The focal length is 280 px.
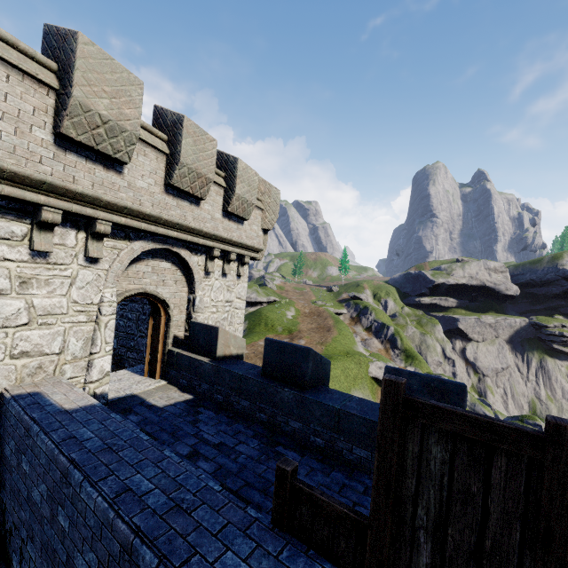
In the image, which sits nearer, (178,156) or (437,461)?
(437,461)

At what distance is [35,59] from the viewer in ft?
16.2

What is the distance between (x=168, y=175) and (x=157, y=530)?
7.31 meters

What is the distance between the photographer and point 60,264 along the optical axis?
5.95m

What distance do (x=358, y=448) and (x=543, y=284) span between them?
3275 inches

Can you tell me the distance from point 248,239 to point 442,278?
6749 centimetres

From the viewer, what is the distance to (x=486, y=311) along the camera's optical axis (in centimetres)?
6812

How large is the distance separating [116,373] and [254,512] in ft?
26.8

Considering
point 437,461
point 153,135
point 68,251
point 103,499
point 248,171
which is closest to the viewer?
point 437,461

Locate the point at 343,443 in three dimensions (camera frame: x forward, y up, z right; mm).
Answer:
(5625, -3155, 1169)

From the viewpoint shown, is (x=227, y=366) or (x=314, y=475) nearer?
(x=314, y=475)

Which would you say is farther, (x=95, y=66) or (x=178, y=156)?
(x=178, y=156)

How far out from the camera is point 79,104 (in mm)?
5133

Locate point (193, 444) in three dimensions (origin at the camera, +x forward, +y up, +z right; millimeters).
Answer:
(5828, -3287, -1867)

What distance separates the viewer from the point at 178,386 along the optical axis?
862 cm

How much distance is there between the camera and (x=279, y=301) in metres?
60.2

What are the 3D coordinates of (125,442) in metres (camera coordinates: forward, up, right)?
(3.95, -2.20, -2.20)

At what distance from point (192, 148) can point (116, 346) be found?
10.4 meters

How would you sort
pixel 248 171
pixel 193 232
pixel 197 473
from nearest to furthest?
pixel 197 473
pixel 193 232
pixel 248 171

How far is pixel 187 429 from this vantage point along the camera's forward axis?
6320 mm

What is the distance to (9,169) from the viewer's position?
4.67m

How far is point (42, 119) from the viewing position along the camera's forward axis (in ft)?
16.6

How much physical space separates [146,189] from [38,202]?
2348 mm
